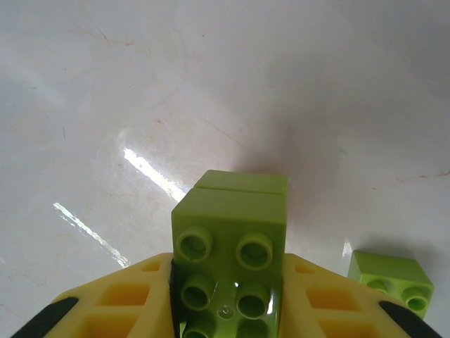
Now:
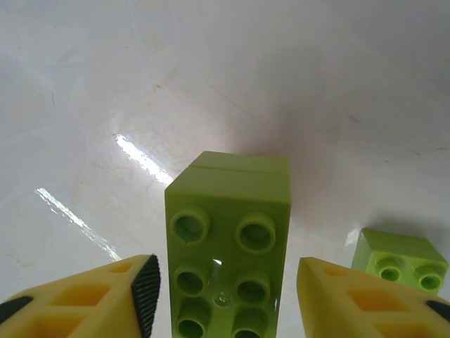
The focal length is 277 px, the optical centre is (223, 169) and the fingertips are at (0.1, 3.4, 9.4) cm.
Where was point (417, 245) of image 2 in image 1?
[405, 267]
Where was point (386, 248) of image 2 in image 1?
[375, 270]
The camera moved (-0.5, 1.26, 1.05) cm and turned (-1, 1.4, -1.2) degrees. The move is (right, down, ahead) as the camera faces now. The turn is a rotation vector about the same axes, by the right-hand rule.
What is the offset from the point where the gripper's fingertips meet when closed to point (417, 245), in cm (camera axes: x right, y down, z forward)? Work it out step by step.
In image 1: (405, 267)
Lens distortion: small
Without the rotation = (405, 267) rotated by (1, -1.4, 1.2) degrees = (392, 264)
Shift in x = 392 - 417 = -25 px
Pixels from centre = 392 - 223 = 169 px
Depth = (focal length * move right - pixels from centre * move ahead) / shift = (277 * (-0.5) - 169 * 1.05) / (-25) = (-138.5 - 177.45) / (-25) = -315.95 / (-25) = 12.6 cm
Right of the camera = (x - centre x) * depth / focal length = (417 - 223) * 12.6 / 277 = 8.8 cm
Down from the camera = (y - centre y) * depth / focal length = (245 - 169) * 12.6 / 277 = 3.5 cm
From the fingertips = (right, down, depth) - fingertips = (8.8, 3.5, 12.6) - (0.1, 3.4, 9.4) = (8.7, 0.1, 3.2) cm
Between the fingers? no
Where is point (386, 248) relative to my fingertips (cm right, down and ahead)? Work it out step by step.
In image 1: (375, 270)
Lens distortion: small
Without the rotation = (375, 270) rotated by (1, -1.4, 1.2) degrees = (363, 266)
Shift in x = 363 - 386 = -23 px
Pixels from centre = 363 - 223 = 140 px
Depth = (focal length * move right - pixels from centre * move ahead) / shift = (277 * (-0.5) - 140 * 1.05) / (-23) = (-138.5 - 147) / (-23) = -285.5 / (-23) = 12.4 cm
Right of the camera = (x - centre x) * depth / focal length = (386 - 223) * 12.4 / 277 = 7.3 cm
Down from the camera = (y - centre y) * depth / focal length = (248 - 169) * 12.4 / 277 = 3.5 cm
From the fingertips = (right, down, depth) - fingertips = (7.3, 3.5, 12.4) - (0.1, 3.4, 9.4) = (7.2, 0.1, 3.0) cm
Between the fingers? no
